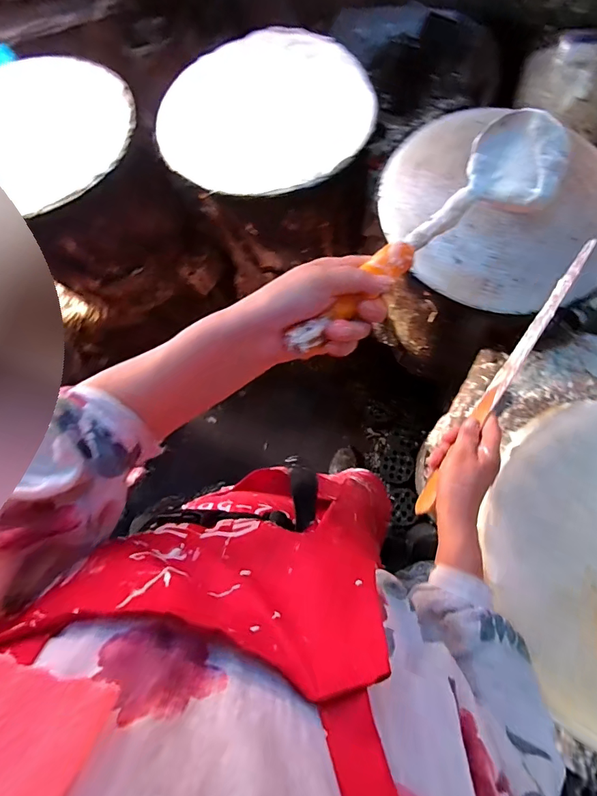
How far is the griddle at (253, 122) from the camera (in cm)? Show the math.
Opposite edges: (157, 112), (377, 111)
Physical size ≈ 40.3 cm
Size in pixels = √((377 - 157)² + (112 - 111)²) = 220 px
Focal length ≈ 410 px
Distance from the camera = focal length · physical size / size in pixels = 410 · 40.3 / 220 = 75.1 cm
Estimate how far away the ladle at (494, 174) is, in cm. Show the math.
Opposite edges: (304, 351), (545, 113)
Physical size ≈ 31.5 cm
Size in pixels = √((545 - 304)² + (351 - 113)²) = 339 px
Distance from the camera = focal length · physical size / size in pixels = 410 · 31.5 / 339 = 38.1 cm
